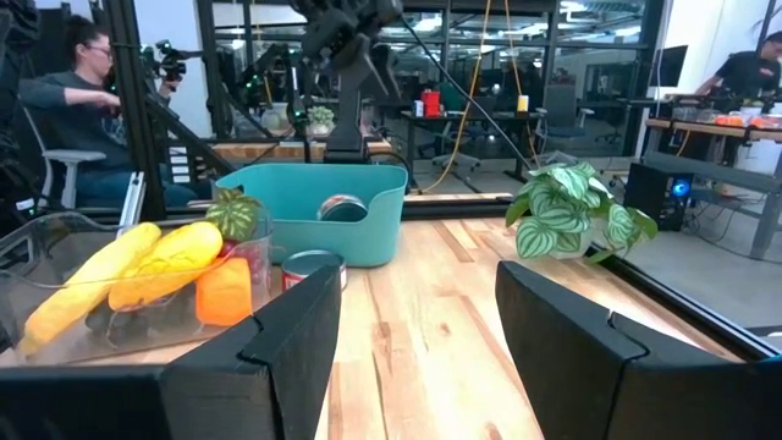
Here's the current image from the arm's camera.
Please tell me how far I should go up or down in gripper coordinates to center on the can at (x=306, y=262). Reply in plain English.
Go 0.19 m down.
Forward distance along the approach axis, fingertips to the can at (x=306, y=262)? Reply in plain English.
That'd be 0.38 m.
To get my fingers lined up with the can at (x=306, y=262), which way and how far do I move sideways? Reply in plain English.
Probably 0.12 m left.
